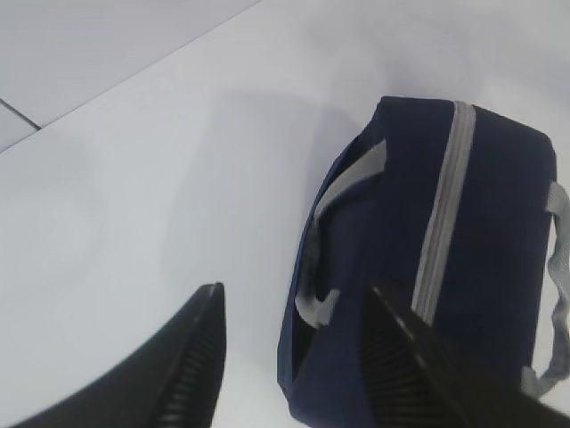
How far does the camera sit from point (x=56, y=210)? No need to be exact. roughly 49 cm
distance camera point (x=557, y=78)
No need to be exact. roughly 51 cm
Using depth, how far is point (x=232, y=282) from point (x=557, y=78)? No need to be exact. roughly 43 cm
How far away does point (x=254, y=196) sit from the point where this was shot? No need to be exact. roughly 48 cm
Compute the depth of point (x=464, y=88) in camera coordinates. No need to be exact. roughly 51 cm
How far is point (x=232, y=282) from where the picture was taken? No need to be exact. roughly 46 cm
